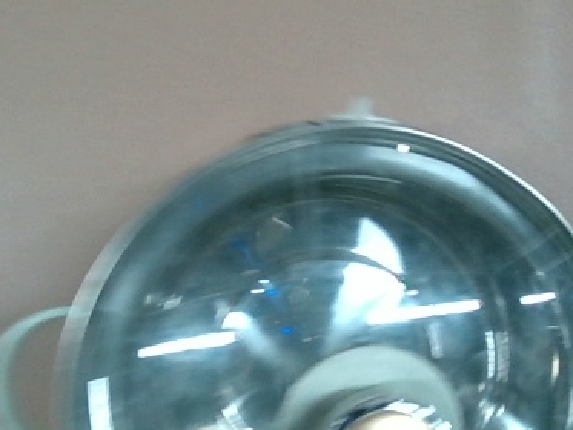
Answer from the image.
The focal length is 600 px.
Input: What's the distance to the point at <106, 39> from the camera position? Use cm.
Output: 37.4 cm
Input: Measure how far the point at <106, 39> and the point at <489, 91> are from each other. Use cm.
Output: 24.2 cm
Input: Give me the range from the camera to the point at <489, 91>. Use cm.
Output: 38.9 cm
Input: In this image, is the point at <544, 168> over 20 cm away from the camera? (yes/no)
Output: yes
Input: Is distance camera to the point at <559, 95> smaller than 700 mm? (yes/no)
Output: yes
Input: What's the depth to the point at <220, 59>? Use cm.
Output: 37.8 cm
